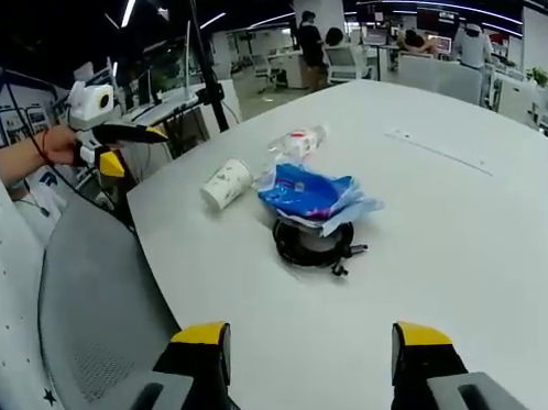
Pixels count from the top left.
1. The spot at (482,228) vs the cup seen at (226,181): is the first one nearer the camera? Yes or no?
yes
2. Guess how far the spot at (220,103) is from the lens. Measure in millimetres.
776 millimetres
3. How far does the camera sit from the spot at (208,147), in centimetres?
66.3 centimetres
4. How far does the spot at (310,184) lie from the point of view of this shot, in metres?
0.332 metres
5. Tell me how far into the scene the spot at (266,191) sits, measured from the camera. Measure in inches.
13.9 inches
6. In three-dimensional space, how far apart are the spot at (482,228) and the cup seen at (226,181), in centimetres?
42.1 centimetres
